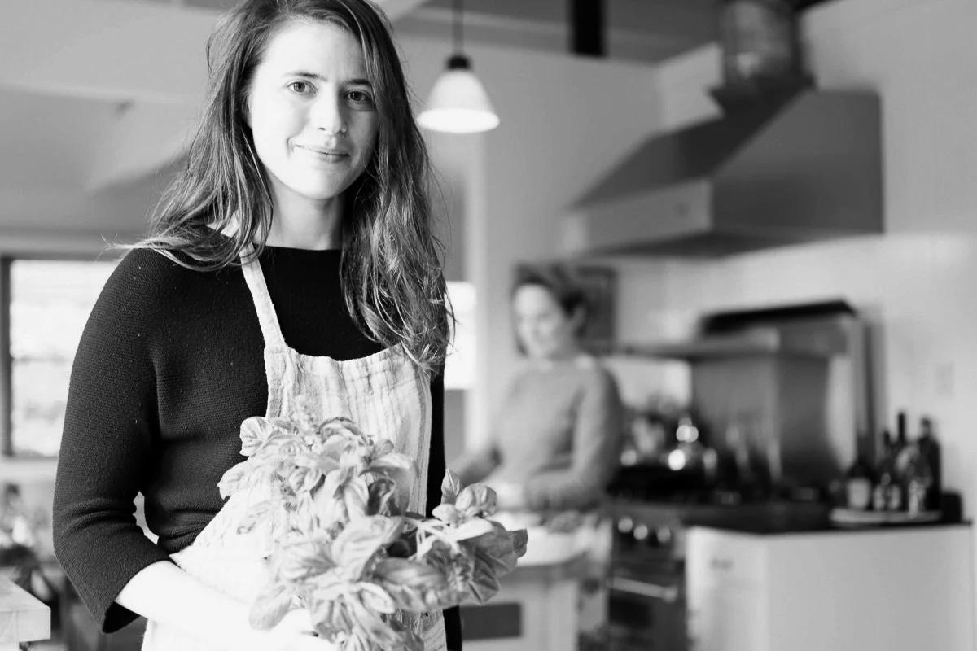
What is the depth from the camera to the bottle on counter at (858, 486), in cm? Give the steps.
Edges: (862, 455), (855, 509)
True span across the line of sight ≈ 18.6 cm
Apparent span = √((862 − 855)² + (509 − 455)²) = 54 px
Focal length ≈ 1200 px
Distance = focal length × true span ÷ apparent span = 1200 × 18.6 ÷ 54 = 413.3 cm
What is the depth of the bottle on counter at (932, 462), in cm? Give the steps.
Edges: (923, 415), (939, 508)
True span across the line of sight ≈ 31.4 cm
Apparent span = √((939 − 923)² + (508 − 415)²) = 94 px
Distance = focal length × true span ÷ apparent span = 1200 × 31.4 ÷ 94 = 400.9 cm
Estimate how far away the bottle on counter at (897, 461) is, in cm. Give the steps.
Edges: (902, 410), (894, 509)
True span across the line of sight ≈ 33.5 cm
Apparent span = √((902 − 894)² + (509 − 410)²) = 99 px
Distance = focal length × true span ÷ apparent span = 1200 × 33.5 ÷ 99 = 406.1 cm
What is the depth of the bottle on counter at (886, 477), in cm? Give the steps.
Edges: (887, 429), (887, 511)
True span across the line of sight ≈ 27.8 cm
Apparent span = 511 − 429 = 82 px
Distance = focal length × true span ÷ apparent span = 1200 × 27.8 ÷ 82 = 406.8 cm
